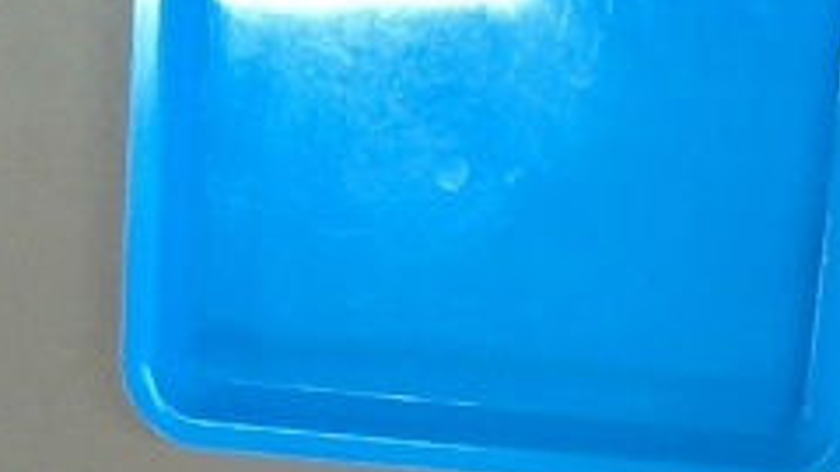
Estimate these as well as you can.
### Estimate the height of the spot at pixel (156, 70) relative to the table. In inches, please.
0.9 inches.

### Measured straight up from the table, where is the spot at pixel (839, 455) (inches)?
1.1 inches.

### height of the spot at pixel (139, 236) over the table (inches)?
1.0 inches.

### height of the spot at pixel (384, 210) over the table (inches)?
0.0 inches.

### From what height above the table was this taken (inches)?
24.2 inches.

